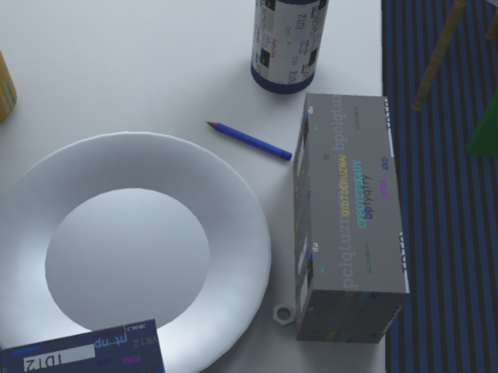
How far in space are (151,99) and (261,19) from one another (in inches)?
5.09

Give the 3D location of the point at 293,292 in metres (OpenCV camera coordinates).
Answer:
(0.035, 0.084, 0.524)

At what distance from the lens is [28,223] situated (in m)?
0.53

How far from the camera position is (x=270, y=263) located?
1.689ft

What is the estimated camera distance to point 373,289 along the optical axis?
42.4 centimetres

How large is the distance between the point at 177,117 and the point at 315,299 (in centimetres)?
24.9

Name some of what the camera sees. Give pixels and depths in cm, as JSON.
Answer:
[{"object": "plate", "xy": [133, 246], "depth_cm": 53.4}]

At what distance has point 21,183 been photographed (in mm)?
544

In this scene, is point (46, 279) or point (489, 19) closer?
point (46, 279)

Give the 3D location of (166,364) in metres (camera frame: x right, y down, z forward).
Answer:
(-0.059, 0.127, 0.474)

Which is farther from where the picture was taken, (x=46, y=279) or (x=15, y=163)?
(x=15, y=163)

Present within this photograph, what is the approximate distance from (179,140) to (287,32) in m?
0.13

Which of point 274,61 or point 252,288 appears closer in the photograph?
point 252,288

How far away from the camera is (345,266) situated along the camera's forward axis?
43.1 cm

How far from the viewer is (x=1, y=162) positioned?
576 mm

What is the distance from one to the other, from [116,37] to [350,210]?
332 millimetres

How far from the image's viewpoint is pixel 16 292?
1.643ft

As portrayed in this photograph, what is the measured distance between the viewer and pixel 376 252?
0.44m
